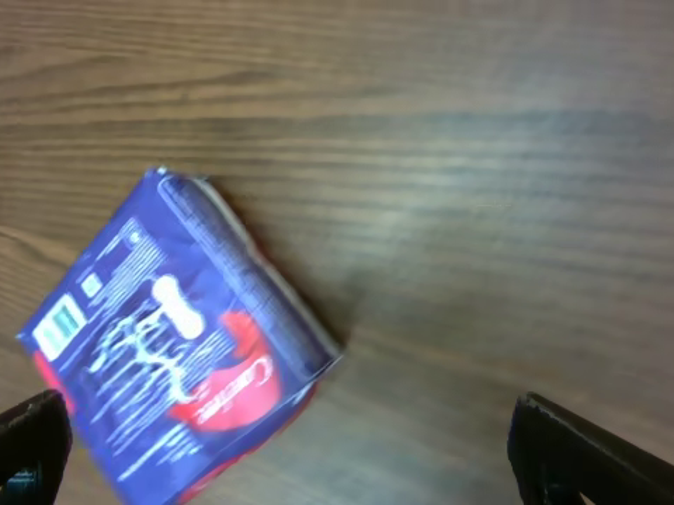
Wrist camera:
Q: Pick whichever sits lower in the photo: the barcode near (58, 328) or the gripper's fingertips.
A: the gripper's fingertips
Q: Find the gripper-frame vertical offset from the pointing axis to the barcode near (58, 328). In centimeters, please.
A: down 5.6 cm
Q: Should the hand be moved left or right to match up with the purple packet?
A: left
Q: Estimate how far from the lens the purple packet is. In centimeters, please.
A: about 19.5 cm
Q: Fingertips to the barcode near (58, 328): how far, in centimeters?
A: about 16.8 cm
